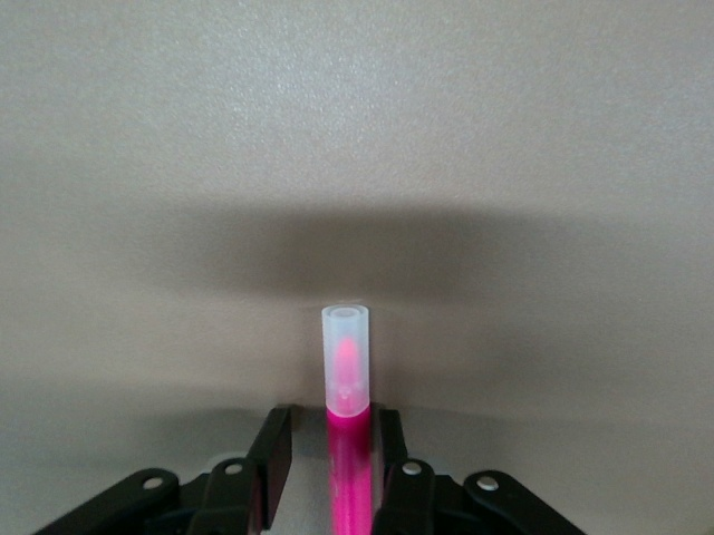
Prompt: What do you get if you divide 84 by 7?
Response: 12

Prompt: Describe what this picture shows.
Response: A black two-fingered gripper has a bright pink marker with a translucent cap between its fingers, in front of a plain, pale surface with soft shadows on it.

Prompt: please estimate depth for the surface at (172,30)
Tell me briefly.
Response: Approximately 127 millimetres.

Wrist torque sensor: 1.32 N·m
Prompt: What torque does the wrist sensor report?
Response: The wrist sensor reports a torque of 1.32 N·m.

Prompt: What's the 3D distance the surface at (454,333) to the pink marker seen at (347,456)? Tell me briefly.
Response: About 58 millimetres, straight-line.

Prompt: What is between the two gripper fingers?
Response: The pink marker is between the two gripper fingers.

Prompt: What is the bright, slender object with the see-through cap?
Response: It is a marker.

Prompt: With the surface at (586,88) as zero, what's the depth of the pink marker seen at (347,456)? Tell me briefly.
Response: The pink marker seen at (347,456) is farther by 22 millimetres.

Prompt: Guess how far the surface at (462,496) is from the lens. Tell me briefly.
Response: 111 millimetres or so.

